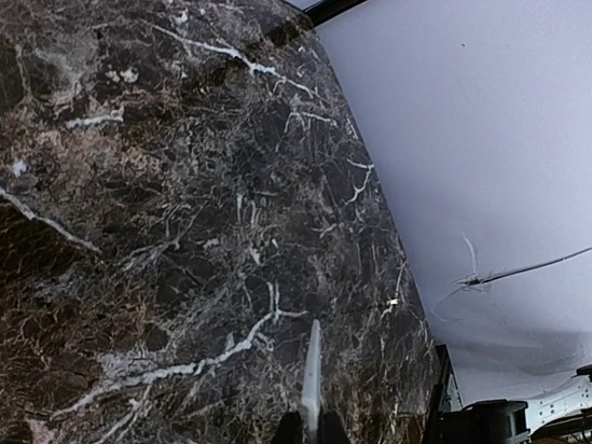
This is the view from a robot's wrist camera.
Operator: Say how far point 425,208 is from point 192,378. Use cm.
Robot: They're about 57.2 cm apart.
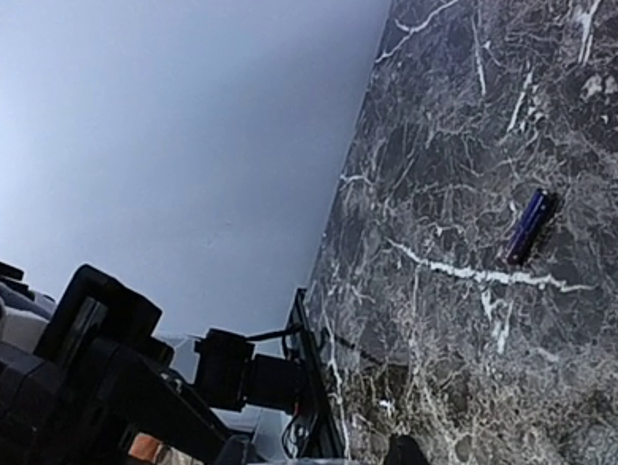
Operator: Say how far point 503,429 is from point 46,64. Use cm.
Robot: They're about 73.2 cm apart.
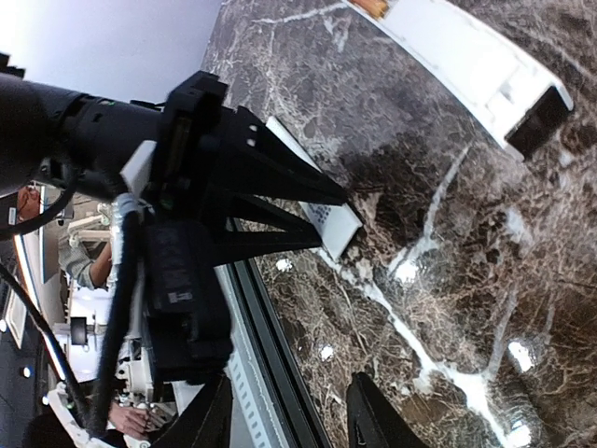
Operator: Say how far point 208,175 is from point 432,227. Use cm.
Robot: They're about 10.0 cm apart.
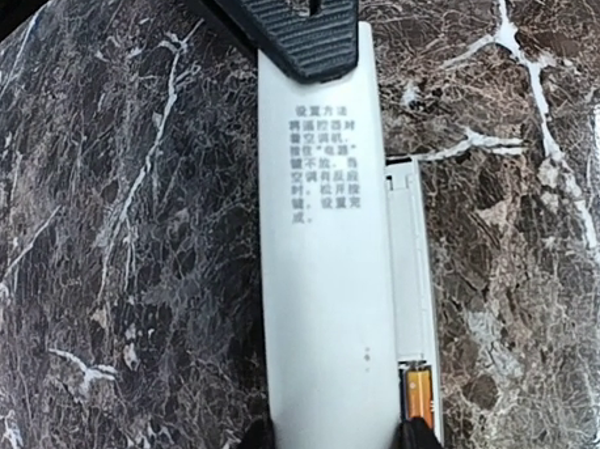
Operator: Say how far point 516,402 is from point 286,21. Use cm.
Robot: They're about 18.5 cm apart.
